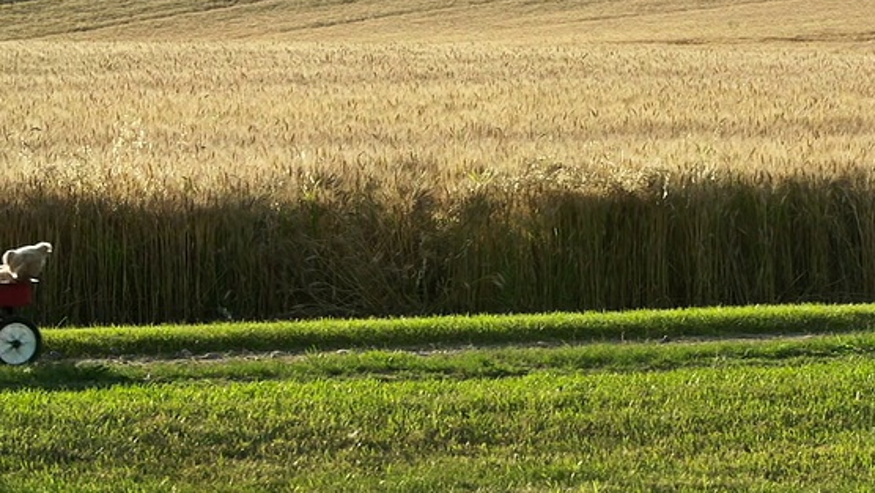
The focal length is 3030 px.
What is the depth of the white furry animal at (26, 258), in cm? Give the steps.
Opposite edges: (0, 259), (51, 254)
True size ≈ 27.7 cm
Size in the image = √((51 − 0)² + (259 − 254)²) = 51 px
Depth = focal length × true size / size in the image = 3030 × 27.7 / 51 = 1645.7 cm
